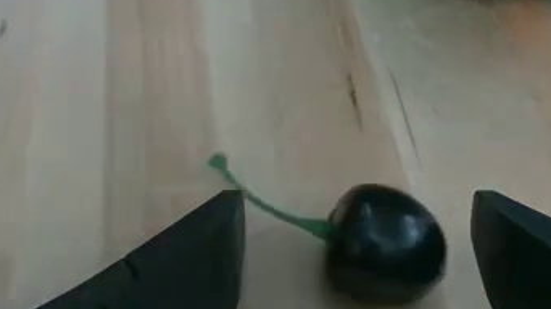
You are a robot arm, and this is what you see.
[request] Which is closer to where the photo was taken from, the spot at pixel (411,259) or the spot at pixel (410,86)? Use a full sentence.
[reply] Of the spot at pixel (411,259) and the spot at pixel (410,86), the camera is closer to the spot at pixel (411,259).
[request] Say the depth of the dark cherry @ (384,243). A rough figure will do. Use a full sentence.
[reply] The camera sees the dark cherry @ (384,243) at a depth of 10 centimetres.
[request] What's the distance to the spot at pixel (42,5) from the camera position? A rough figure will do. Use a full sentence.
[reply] The spot at pixel (42,5) is at a depth of 15 centimetres.
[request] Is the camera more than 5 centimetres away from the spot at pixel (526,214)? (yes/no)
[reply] yes
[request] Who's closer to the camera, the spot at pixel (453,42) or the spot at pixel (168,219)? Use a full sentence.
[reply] Weighing the spot at pixel (453,42) against the spot at pixel (168,219) for camera distance, the nearer is the spot at pixel (168,219).
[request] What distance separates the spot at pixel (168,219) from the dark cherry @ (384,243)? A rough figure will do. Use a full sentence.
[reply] The distance from the spot at pixel (168,219) to the dark cherry @ (384,243) is 5 centimetres.
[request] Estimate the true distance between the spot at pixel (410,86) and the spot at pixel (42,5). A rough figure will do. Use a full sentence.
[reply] Going straight from the spot at pixel (410,86) to the spot at pixel (42,5) covers 11 centimetres.
